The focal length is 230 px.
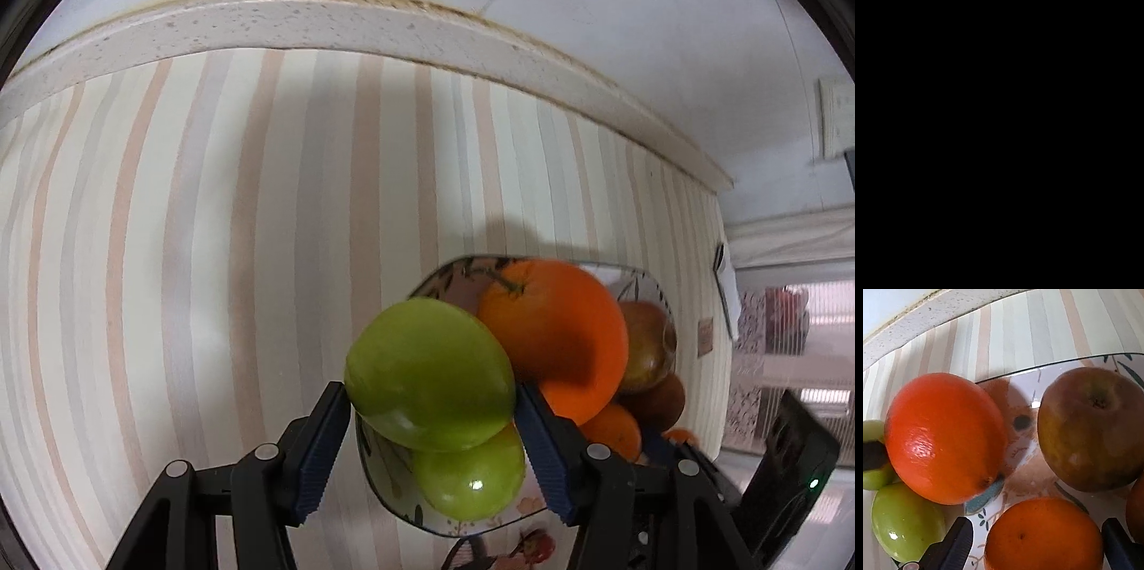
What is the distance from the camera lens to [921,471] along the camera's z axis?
0.12 m

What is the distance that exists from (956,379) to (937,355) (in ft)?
0.49

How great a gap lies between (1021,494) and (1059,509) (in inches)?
2.16

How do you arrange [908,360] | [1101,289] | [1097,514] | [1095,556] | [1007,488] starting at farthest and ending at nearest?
[908,360]
[1101,289]
[1007,488]
[1097,514]
[1095,556]

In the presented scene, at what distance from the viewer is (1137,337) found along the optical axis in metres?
0.17

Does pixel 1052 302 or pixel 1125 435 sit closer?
pixel 1125 435

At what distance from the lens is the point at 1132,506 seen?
9.0 cm

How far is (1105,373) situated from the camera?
101 millimetres

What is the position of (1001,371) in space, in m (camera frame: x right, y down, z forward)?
(-0.003, -0.053, 0.210)

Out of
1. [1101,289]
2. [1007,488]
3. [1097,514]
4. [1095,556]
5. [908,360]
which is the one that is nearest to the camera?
[1095,556]

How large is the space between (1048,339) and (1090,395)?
0.12m

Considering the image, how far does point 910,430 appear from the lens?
0.12 metres

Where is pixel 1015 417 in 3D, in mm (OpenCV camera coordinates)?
(9, -9, 174)

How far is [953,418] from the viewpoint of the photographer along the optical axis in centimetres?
11.9

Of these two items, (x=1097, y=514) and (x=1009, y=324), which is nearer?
(x=1097, y=514)

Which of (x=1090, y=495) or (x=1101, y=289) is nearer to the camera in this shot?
(x=1090, y=495)

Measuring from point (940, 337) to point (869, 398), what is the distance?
0.449ft

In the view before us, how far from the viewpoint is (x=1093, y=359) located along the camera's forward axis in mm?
145

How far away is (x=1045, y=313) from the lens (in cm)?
21.6

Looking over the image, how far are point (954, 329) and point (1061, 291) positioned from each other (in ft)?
0.43

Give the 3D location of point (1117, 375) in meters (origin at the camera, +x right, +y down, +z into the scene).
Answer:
(0.053, -0.027, 0.100)

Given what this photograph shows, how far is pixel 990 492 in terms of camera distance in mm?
163
